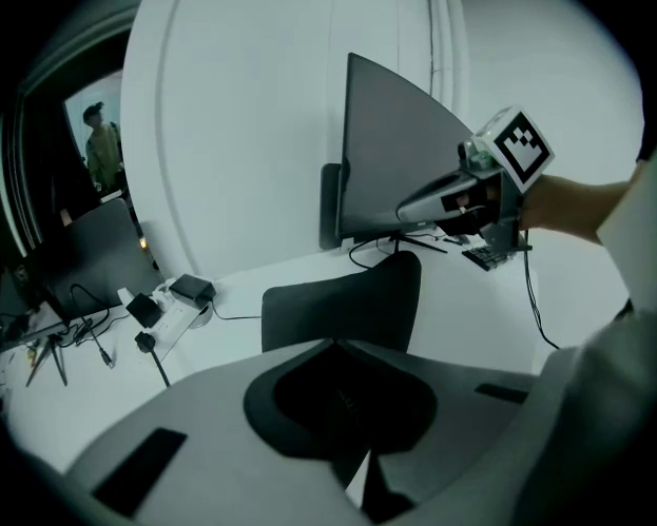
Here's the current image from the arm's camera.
**Question:** From this vantage point, how far off is point (234,265)?
**Answer:** 17.3 in

**Question:** From this vantage point, how far off is point (251,177)?
**Answer:** 14.3 in

**Question:** From this vantage point, how far off is point (267,342)?
**Answer:** 9.6 in

**Question:** From this vantage point, how far off is point (326,233)?
**Answer:** 17.4 in

**Question:** From this vantage point, how far off is point (293,174)?
**Answer:** 15.5 in

**Question:** From this vantage point, how far off is point (281,215)?
**Answer:** 16.9 in

**Question:** Could you estimate how far point (255,160) is from the camera?
**Answer:** 13.6 in

**Question:** Please give distance of point (293,174) from point (267,342).
**Answer:** 15.9 in

